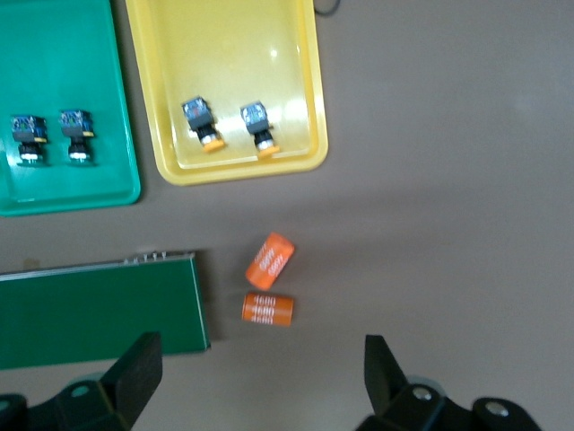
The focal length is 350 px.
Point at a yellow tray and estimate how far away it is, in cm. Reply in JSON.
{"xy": [231, 53], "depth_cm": 52.6}
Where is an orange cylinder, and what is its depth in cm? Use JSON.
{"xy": [265, 309], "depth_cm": 56.8}
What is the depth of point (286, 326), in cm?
60.4
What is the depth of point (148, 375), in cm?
13.6
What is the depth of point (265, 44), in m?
0.522
